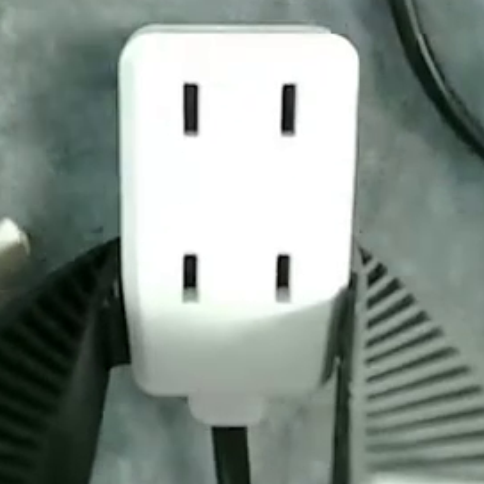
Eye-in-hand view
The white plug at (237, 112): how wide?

roughly 3.0 centimeters

